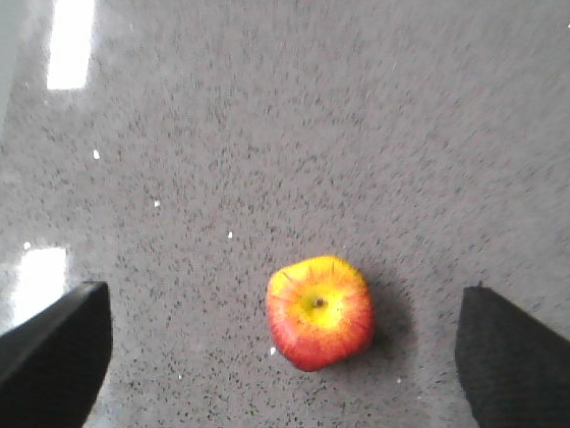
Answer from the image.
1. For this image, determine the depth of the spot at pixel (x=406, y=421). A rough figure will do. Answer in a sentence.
Measured from the camera, the spot at pixel (x=406, y=421) is 0.33 m away.
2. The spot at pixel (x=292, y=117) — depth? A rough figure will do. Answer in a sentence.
The camera depth at the spot at pixel (x=292, y=117) is 0.41 m.
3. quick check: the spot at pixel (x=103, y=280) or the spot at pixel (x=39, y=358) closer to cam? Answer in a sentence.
Of the spot at pixel (x=103, y=280) and the spot at pixel (x=39, y=358), the one in front from the camera's view is the spot at pixel (x=39, y=358).
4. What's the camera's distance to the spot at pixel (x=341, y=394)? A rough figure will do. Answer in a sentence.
Measured from the camera, the spot at pixel (x=341, y=394) is 0.33 m away.
